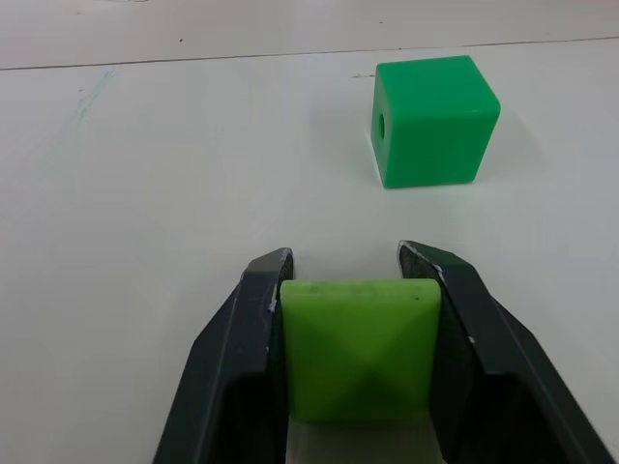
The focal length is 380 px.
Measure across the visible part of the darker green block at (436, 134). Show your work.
Physical size ≈ 4.0 cm
Endpoints: (431, 58), (440, 185)
Apparent size = √((440 - 431)² + (185 - 58)²) = 127 px
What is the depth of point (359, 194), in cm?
12.5
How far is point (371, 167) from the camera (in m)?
0.132
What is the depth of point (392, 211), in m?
0.119
